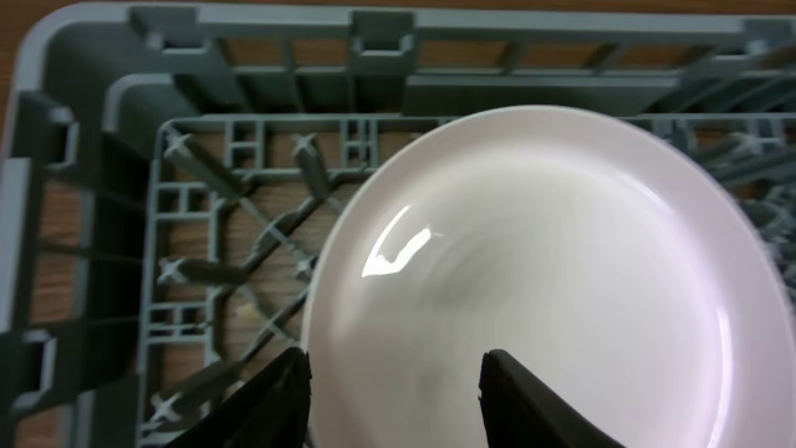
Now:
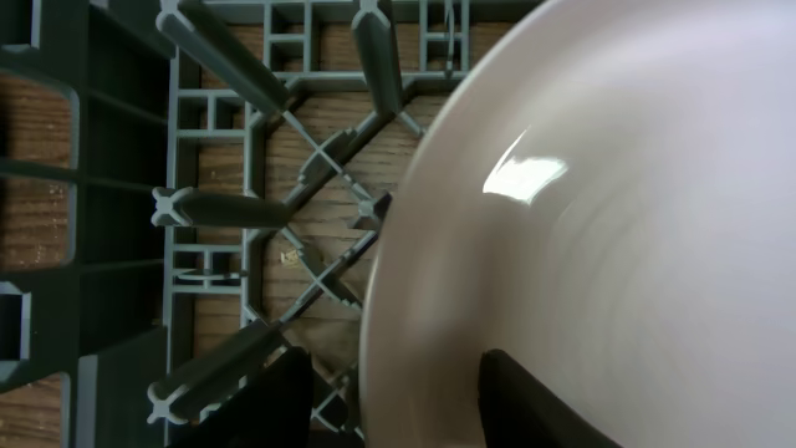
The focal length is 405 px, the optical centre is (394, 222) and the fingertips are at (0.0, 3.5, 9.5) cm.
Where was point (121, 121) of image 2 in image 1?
[115, 209]
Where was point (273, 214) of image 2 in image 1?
[232, 276]
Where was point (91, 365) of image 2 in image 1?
[87, 399]
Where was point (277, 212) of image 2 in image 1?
[236, 274]
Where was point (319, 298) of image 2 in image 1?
[269, 340]
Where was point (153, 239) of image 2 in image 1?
[130, 301]
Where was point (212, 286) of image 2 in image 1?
[181, 336]
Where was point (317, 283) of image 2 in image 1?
[269, 325]
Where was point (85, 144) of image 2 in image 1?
[93, 229]
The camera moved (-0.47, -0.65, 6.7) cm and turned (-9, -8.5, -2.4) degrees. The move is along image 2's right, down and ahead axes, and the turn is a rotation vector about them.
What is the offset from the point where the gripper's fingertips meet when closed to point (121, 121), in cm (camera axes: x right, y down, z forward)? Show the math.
Same point in image 1: (115, 209)
Lens distortion: small
Without the rotation = (115, 209) rotated by (9, 8.5, 2.4) degrees = (194, 138)
Shift in x = 194 - 121 = 73 px
Pixels from centre = 194 - 394 = -200 px
Depth = (focal length * move right - pixels from centre * move ahead) / shift = (405 * (-0.47) - (-200) * 6.7) / 73 = (-190.35 - (-1340)) / 73 = 1149.65 / 73 = 15.7 cm
Right of the camera ≈ -10.7 cm
Down from the camera ≈ -4.0 cm
From the fingertips = (right, down, depth) - fingertips = (-10.7, -4.0, 15.7) - (0.0, 3.5, 9.5) = (-10.7, -7.5, 6.2) cm
If I closed now, would that point be between the fingertips? no
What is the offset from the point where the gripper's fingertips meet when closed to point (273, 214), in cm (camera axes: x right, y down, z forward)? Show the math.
Same point in image 1: (232, 276)
Lens distortion: small
Without the rotation = (232, 276) rotated by (9, 8.5, 2.4) degrees = (299, 206)
Shift in x = 299 - 273 = 26 px
Pixels from centre = 299 - 394 = -95 px
Depth = (focal length * move right - pixels from centre * move ahead) / shift = (405 * (-0.47) - (-95) * 6.7) / 26 = (-190.35 - (-636.5)) / 26 = 446.15 / 26 = 17.2 cm
Right of the camera = (x - centre x) * depth / focal length = (273 - 394) * 17.2 / 405 = -5.1 cm
Down from the camera = (y - centre y) * depth / focal length = (214 - 222) * 17.2 / 405 = -0.3 cm
From the fingertips = (right, down, depth) - fingertips = (-5.1, -0.3, 17.2) - (0.0, 3.5, 9.5) = (-5.1, -3.8, 7.7) cm
If I closed now, would that point be between the fingertips? no
